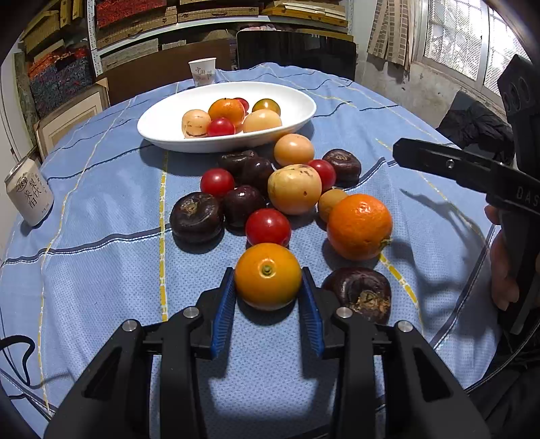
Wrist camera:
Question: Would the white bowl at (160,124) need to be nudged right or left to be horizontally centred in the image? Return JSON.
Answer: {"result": "right"}

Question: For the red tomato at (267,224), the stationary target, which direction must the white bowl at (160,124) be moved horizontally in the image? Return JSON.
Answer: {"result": "right"}

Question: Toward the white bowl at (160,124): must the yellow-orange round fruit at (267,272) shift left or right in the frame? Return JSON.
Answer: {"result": "left"}

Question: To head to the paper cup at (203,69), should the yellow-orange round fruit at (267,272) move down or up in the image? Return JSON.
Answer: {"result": "up"}

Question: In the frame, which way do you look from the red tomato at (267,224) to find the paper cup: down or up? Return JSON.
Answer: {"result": "up"}

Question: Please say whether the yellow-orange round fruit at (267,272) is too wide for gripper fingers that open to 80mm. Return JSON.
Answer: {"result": false}

